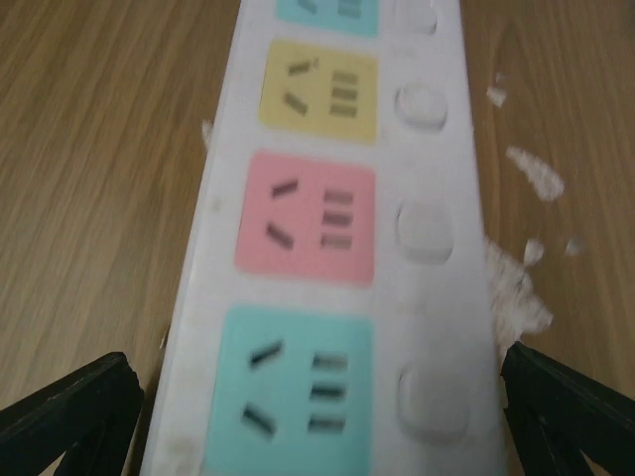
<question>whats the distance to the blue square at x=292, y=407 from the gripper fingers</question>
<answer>17 mm</answer>
